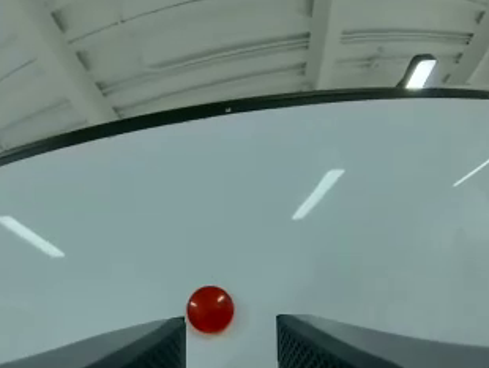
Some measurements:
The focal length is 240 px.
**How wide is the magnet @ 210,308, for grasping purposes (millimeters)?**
Around 30 millimeters

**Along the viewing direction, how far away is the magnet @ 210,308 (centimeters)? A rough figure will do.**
Around 14 centimeters

